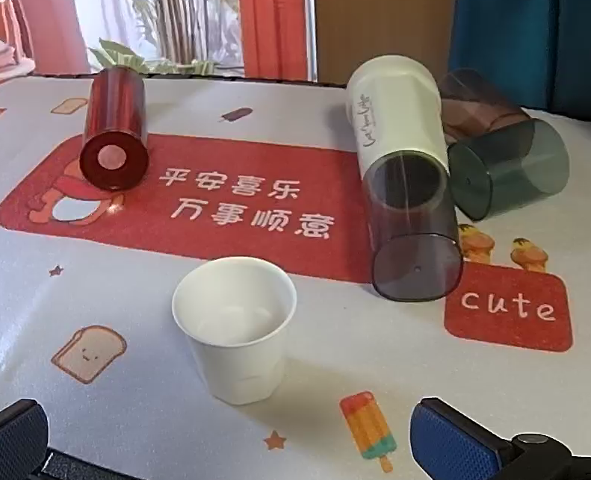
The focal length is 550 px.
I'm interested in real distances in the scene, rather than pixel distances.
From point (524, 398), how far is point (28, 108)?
25.54 inches

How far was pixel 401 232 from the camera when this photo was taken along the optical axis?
0.342m

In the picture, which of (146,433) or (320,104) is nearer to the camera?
(146,433)

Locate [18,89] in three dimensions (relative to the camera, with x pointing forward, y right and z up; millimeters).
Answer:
(711, -391, 223)

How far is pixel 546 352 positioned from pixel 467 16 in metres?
0.393

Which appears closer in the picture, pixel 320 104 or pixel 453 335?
pixel 453 335

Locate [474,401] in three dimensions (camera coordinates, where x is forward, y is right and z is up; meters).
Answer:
(0.310, 0.108, -0.094)

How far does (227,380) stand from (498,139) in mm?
291

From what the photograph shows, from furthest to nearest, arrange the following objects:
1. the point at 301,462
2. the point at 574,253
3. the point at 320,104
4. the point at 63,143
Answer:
the point at 320,104, the point at 63,143, the point at 574,253, the point at 301,462

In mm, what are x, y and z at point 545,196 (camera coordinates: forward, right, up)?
(446, 215, 39)

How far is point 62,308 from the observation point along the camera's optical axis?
0.374 metres

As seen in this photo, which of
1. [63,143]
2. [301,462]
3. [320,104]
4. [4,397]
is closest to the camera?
[301,462]

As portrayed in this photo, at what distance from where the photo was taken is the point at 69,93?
26.67 inches

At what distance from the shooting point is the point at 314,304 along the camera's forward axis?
37.5cm

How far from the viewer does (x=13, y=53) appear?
0.884 m

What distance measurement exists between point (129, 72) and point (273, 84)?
0.177 m

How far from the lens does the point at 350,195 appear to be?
47.5 cm

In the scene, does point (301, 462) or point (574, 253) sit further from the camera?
point (574, 253)

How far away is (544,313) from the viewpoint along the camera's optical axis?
1.186ft

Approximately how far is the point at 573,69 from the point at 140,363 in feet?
1.761

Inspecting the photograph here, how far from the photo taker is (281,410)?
310mm

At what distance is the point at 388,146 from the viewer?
412mm

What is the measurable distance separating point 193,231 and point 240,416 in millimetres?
179
